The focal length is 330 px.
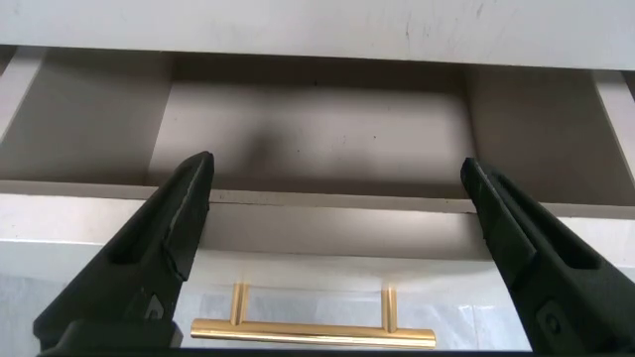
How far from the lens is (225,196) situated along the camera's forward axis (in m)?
0.149

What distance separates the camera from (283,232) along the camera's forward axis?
146 millimetres

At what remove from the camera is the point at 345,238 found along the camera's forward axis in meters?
0.148

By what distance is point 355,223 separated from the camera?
0.487 feet

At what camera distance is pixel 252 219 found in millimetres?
147

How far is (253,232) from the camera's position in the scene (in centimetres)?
14.6
